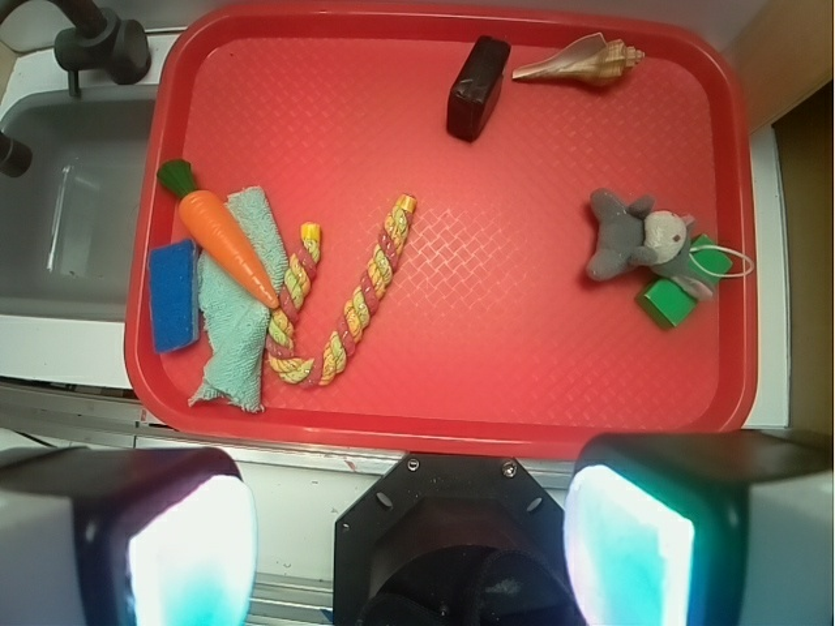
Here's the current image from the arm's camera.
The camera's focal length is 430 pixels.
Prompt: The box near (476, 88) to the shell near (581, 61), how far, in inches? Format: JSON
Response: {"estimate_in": 3.4}

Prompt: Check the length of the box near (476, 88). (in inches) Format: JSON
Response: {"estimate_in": 2.6}

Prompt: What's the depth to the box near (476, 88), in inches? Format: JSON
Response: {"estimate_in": 10.3}

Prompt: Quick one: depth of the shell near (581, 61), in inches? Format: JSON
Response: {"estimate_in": 11.1}

